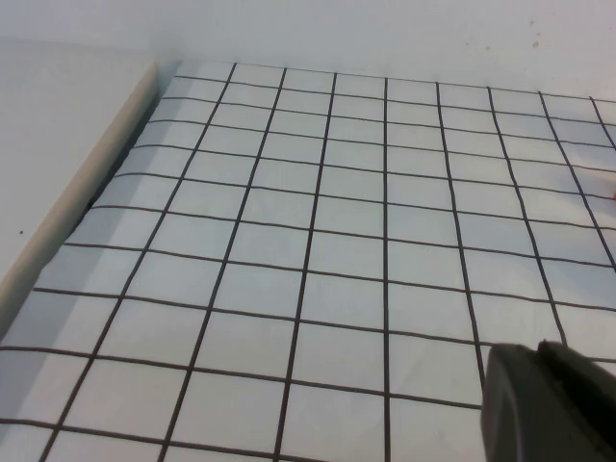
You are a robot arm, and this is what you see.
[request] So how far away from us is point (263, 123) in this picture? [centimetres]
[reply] 48.0
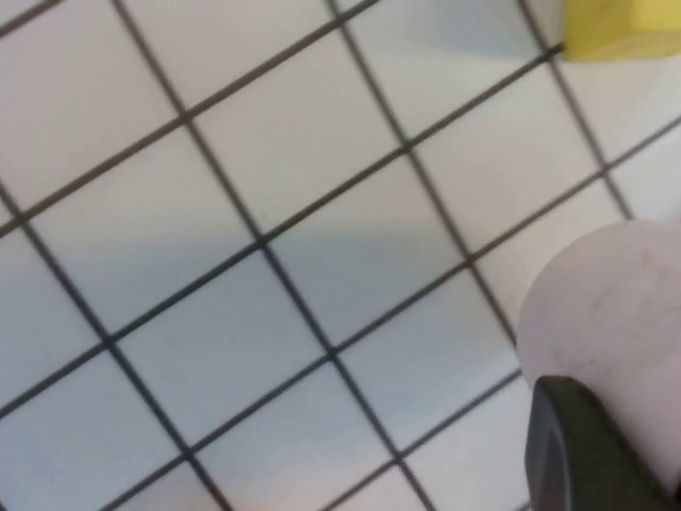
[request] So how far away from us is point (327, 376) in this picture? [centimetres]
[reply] 20.2
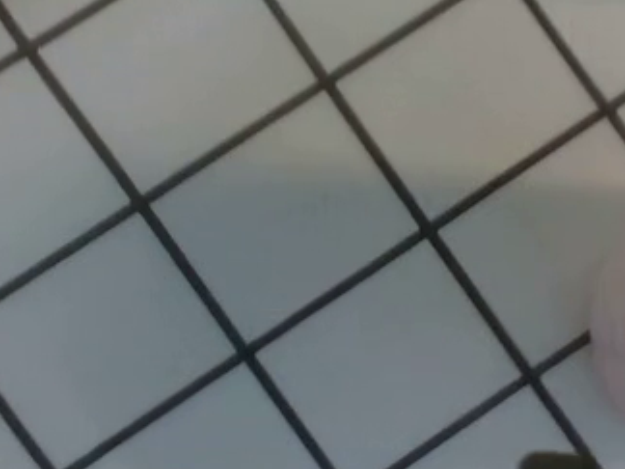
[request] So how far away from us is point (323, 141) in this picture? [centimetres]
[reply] 26.9
